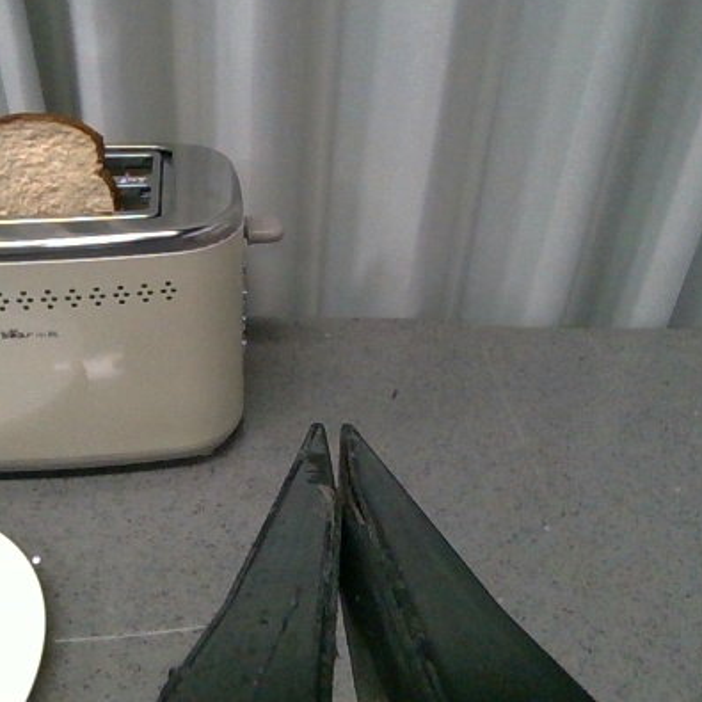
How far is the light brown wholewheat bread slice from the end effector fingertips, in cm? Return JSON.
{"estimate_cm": 35.8}
